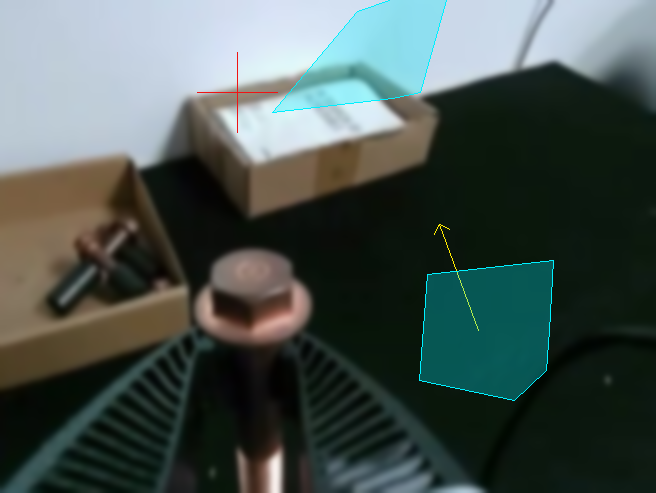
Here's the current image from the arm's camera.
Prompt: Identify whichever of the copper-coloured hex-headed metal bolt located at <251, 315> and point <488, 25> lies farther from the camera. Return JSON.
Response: {"value": "point <488, 25>"}

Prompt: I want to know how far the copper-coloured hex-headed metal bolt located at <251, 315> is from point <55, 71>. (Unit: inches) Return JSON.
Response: {"value_in": 15.9}

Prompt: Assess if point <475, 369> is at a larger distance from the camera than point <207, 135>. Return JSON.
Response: {"value": false}

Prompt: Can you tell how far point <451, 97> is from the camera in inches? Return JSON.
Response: {"value_in": 25.4}

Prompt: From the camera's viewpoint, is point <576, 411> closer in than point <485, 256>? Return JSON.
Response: {"value": true}

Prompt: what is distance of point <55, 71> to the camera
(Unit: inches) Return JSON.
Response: {"value_in": 17.1}

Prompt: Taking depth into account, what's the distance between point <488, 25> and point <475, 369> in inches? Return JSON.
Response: {"value_in": 17.2}

